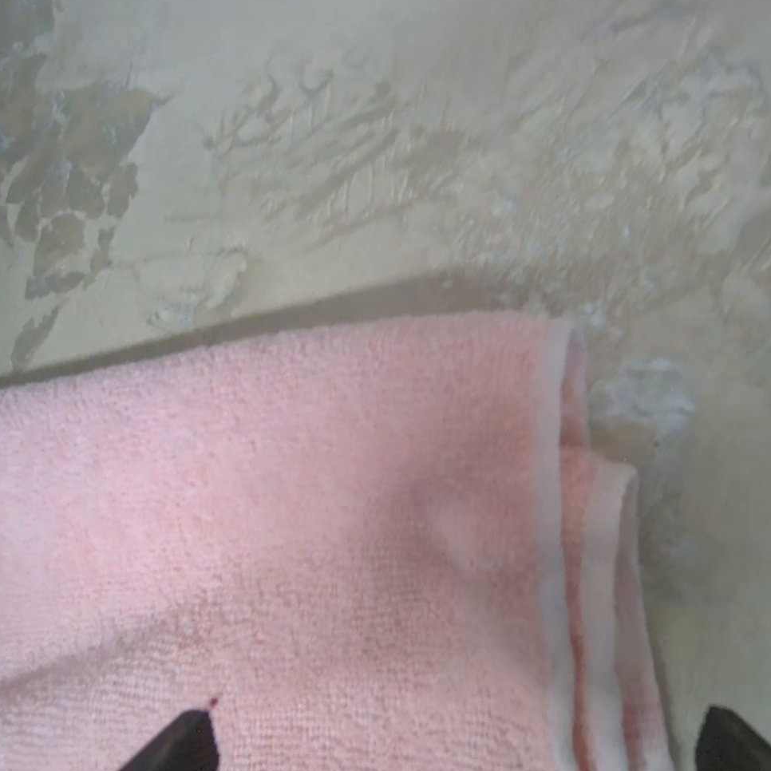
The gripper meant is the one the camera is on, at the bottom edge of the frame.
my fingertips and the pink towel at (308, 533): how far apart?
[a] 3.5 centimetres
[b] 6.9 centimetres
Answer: [b]
